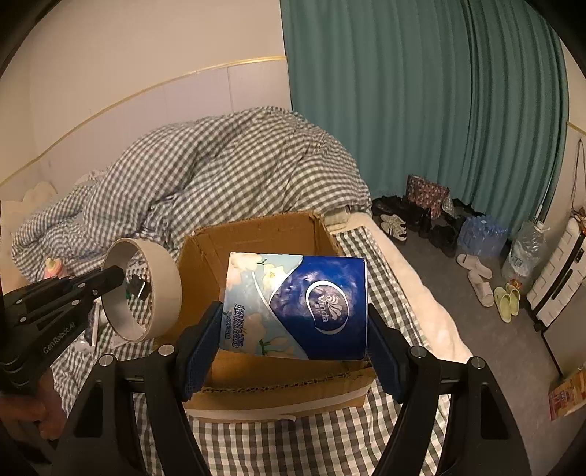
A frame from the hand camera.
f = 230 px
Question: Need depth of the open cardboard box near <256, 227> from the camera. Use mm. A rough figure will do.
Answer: approx. 368 mm

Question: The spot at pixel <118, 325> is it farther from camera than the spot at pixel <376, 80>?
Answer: no

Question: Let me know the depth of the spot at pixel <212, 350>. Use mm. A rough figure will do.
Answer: approx. 86 mm

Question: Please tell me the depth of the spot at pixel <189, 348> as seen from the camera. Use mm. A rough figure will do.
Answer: approx. 71 mm

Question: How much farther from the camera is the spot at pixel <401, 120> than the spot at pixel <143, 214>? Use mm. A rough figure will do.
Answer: approx. 823 mm

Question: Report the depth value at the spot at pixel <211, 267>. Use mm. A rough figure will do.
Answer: approx. 408 mm

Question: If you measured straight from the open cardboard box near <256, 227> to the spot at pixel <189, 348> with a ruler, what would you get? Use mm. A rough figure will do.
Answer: approx. 306 mm

